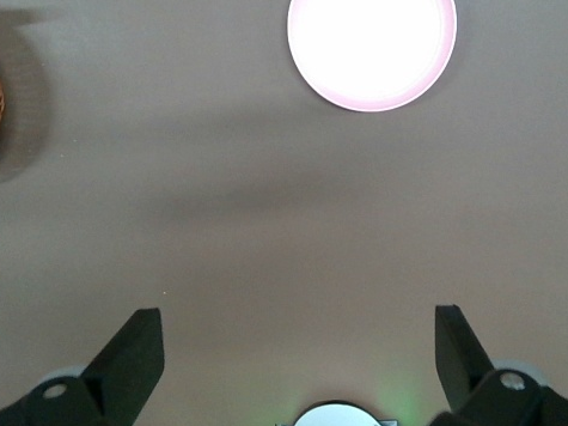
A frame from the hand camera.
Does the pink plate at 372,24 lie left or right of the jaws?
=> Hmm, right.
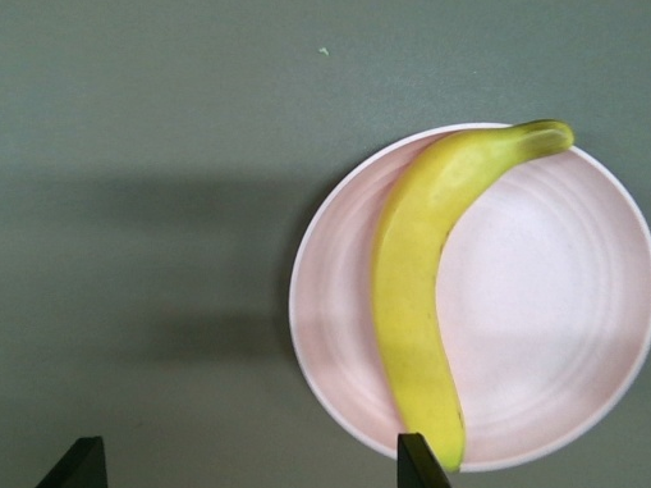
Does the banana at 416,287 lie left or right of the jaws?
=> Hmm, right.
